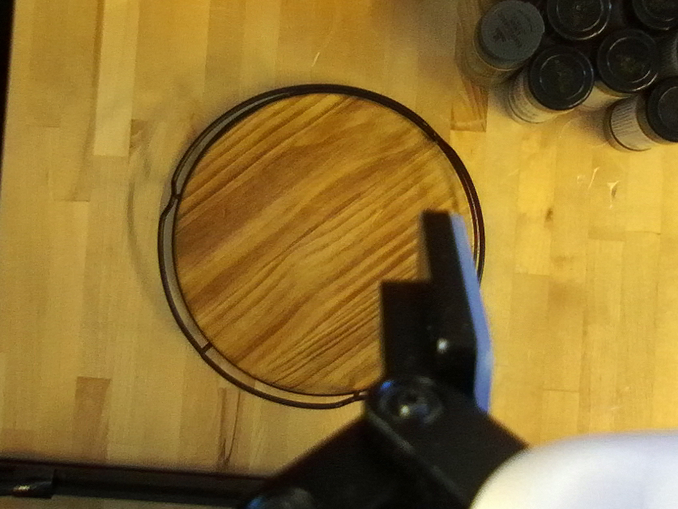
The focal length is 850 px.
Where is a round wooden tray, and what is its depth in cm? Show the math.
Position in the image: (309, 178)
Opposite edges: (199, 352), (419, 117)
Span in the image = √((419 - 199)² + (352 - 117)²) = 322 px
True span ≈ 24.5 cm
Depth = focal length × true span / span in the image = 850 × 24.5 / 322 = 64.7 cm
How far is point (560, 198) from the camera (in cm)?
66.9
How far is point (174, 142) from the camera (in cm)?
67.6
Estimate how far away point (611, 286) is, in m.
0.67
